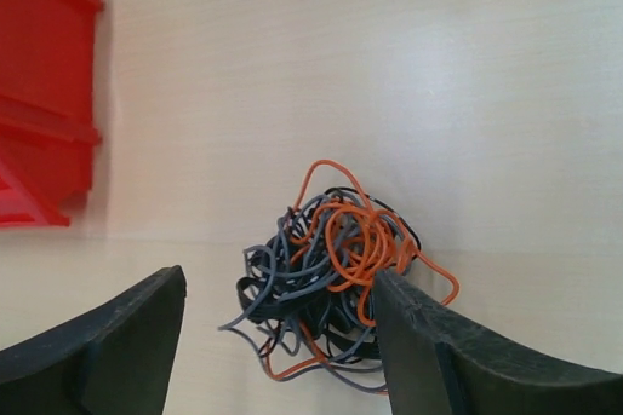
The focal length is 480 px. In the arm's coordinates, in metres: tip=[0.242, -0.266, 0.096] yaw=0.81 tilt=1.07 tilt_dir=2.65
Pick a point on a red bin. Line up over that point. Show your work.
Red bin: pixel (3, 6)
Where the gripper would land: (323, 276)
Error right in the picture ≈ -0.162 m
Error up in the picture ≈ 0.138 m
Picture right, in the arm's axes = (cos(yaw), sin(yaw)) = (cos(0.81), sin(0.81)) = (0.689, 0.724)
Picture up, in the arm's axes = (-sin(yaw), cos(yaw)) = (-0.724, 0.689)
Move = error right × picture right + error up × picture up = -0.162 × (0.689, 0.724) + 0.138 × (-0.724, 0.689) = (-0.212, -0.022) m
New position = tip + move = (0.242, -0.266) + (-0.212, -0.022) = (0.030, -0.288) m
Length of the move = √((-0.212)² + (-0.022)²) = 0.213 m
Already lined up (within 0.02 m)? 0.213 ≥ 0.02, so no
